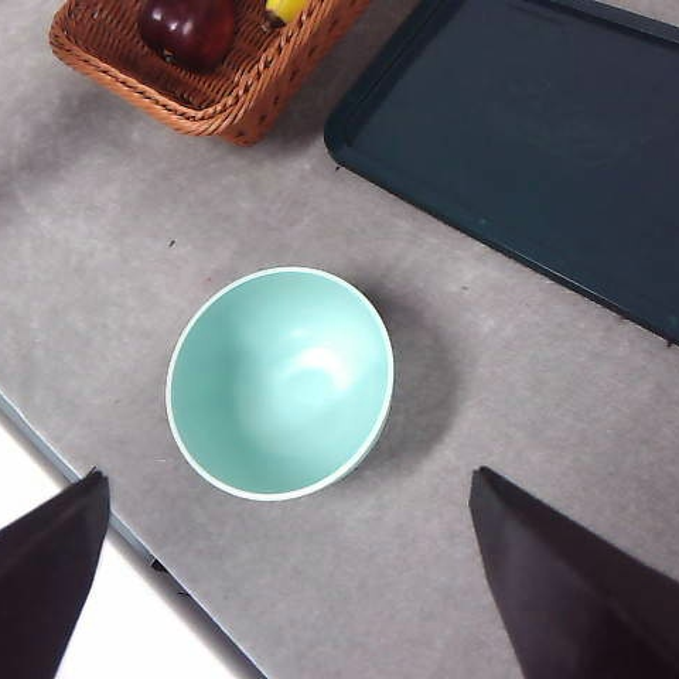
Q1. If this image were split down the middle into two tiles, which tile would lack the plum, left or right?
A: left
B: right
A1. B: right

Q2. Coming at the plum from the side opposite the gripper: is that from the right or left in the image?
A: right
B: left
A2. B: left

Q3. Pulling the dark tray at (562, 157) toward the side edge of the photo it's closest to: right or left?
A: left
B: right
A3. B: right

